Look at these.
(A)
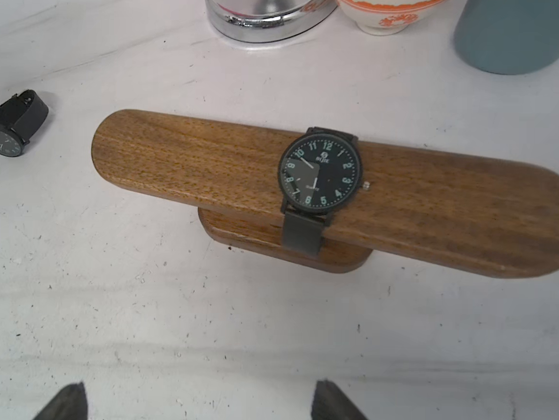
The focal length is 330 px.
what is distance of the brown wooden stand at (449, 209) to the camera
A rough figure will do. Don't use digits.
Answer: seventeen centimetres
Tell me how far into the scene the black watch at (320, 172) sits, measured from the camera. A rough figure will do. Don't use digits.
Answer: eighteen centimetres
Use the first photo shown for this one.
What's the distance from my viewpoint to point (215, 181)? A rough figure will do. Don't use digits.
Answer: nineteen centimetres
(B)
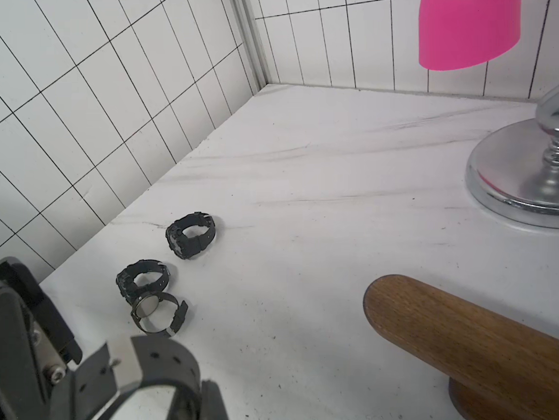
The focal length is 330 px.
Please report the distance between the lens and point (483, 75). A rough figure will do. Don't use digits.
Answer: fifty-eight centimetres
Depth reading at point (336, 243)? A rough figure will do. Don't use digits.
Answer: forty-five centimetres
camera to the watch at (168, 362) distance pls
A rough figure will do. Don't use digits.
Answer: eight centimetres
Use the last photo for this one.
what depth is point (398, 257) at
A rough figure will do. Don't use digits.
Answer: forty-two centimetres
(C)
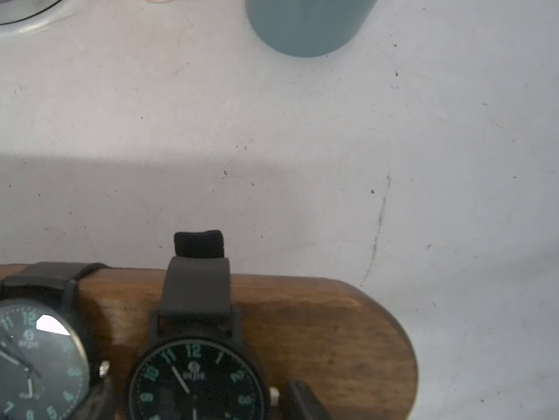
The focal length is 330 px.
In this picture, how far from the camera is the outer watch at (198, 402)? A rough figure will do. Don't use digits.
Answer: nine centimetres
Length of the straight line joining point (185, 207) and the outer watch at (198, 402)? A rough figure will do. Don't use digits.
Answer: twelve centimetres
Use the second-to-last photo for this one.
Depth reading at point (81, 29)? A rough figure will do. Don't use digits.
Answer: fifty-four centimetres
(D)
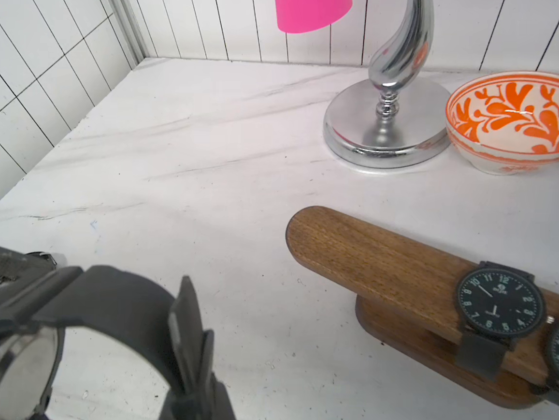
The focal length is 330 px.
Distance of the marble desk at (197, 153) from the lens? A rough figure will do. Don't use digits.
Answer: forty-three centimetres
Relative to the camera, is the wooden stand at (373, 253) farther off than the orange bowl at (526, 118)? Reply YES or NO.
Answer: NO
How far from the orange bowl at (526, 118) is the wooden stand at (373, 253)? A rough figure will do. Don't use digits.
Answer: twenty-four centimetres
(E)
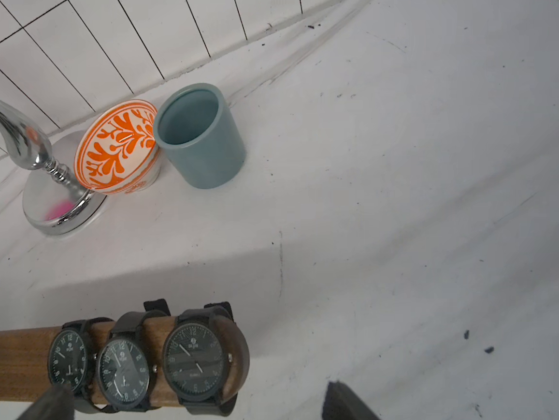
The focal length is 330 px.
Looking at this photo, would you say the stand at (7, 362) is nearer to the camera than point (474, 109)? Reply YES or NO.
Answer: YES
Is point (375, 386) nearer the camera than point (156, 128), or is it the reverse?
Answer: point (375, 386)
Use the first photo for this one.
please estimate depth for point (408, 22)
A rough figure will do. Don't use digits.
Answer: thirty-one centimetres
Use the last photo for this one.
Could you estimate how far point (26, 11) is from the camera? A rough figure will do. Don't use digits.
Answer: thirty-six centimetres
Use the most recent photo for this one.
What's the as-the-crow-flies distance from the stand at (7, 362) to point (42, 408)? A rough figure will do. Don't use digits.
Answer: twenty-two centimetres
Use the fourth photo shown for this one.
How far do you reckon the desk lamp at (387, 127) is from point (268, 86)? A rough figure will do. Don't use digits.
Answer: seventeen centimetres
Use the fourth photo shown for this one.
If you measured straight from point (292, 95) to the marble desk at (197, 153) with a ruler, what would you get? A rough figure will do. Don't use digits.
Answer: fourteen centimetres
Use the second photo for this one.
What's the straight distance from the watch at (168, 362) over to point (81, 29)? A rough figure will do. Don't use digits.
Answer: sixty-seven centimetres
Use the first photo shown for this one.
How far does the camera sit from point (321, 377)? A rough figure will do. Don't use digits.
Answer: twenty-two centimetres
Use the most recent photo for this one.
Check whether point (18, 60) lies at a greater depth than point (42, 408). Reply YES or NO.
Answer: YES
